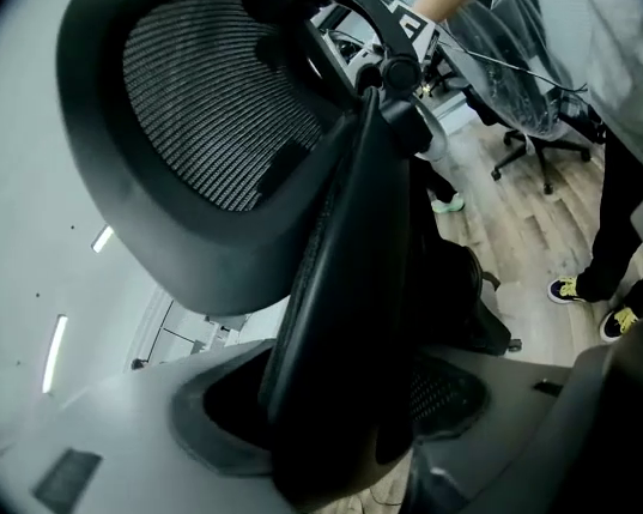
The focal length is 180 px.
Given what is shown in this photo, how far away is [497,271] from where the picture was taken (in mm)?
716

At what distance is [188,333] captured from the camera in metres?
3.291

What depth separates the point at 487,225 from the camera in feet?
2.759

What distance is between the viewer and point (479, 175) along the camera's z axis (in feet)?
3.255

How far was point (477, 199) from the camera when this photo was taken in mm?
959

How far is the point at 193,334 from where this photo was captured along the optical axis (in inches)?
131.23
